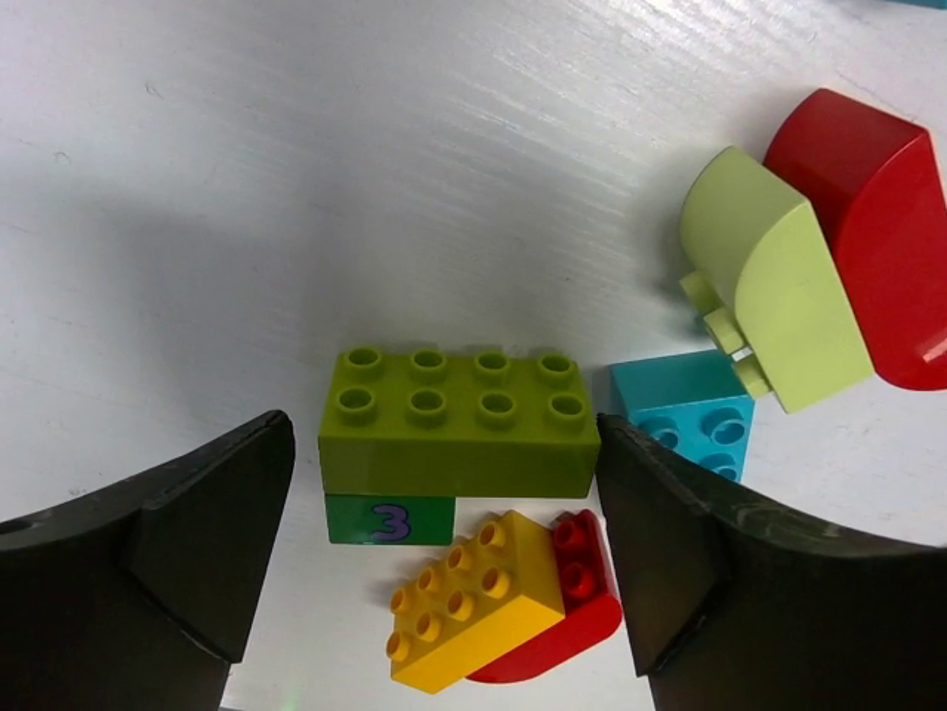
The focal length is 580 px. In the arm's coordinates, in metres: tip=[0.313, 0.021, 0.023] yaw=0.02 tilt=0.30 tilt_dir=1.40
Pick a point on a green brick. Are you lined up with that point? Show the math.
Green brick: pixel (425, 422)
Going straight down, the gripper lands at: (441, 426)
Offset right in the picture ~ -0.003 m
Offset up in the picture ~ 0.020 m
Picture right, in the arm's axes = (cos(yaw), sin(yaw)) = (cos(0.02), sin(0.02)) = (1.000, 0.020)
Picture up, in the arm's axes = (-sin(yaw), cos(yaw)) = (-0.020, 1.000)
Move = offset right * picture right + offset up * picture up = -0.003 * (1.000, 0.020) + 0.020 * (-0.020, 1.000) = (-0.003, 0.020) m
New position = tip + move = (0.313, 0.021) + (-0.003, 0.020) = (0.310, 0.041) m
Length of the move = sqrt((-0.003)**2 + 0.020**2) = 0.02022 m
Lined up (within 0.02 m)? 0.02022 >= 0.02, so no
